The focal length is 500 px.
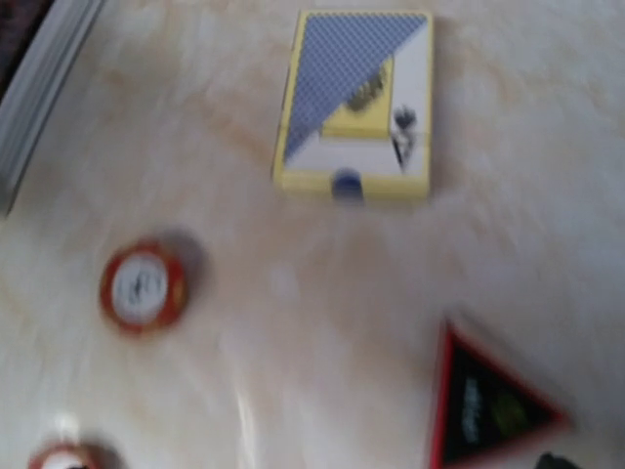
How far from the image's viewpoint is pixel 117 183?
0.24 metres

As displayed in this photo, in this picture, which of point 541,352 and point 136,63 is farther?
point 136,63

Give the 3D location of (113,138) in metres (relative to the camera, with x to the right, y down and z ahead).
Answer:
(-0.103, -0.051, 0.253)

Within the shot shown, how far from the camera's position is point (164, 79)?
25.8 cm

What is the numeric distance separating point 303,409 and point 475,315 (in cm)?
7.9

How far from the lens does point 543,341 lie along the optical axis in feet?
0.61

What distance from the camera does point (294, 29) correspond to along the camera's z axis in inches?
9.96

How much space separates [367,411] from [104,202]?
0.528 ft

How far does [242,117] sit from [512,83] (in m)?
0.13

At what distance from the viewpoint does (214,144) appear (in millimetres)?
240

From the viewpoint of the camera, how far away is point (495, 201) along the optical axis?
0.21 metres

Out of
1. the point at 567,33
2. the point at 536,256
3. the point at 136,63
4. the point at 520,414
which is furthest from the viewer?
the point at 136,63

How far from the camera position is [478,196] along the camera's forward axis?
0.683 feet

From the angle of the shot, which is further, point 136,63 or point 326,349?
point 136,63

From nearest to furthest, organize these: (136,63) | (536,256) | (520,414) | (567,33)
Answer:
(520,414), (536,256), (567,33), (136,63)

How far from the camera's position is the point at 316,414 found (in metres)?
0.19

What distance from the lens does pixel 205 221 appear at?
0.746 ft

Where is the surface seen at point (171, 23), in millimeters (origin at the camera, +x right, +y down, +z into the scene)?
(-79, -122, 271)

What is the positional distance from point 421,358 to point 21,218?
21.6 cm

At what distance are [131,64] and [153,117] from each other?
43 millimetres

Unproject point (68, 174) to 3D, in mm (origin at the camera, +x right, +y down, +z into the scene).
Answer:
(-128, -32, 251)

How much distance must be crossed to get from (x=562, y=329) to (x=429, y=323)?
5.4 cm

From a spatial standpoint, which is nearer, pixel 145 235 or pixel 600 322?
pixel 600 322
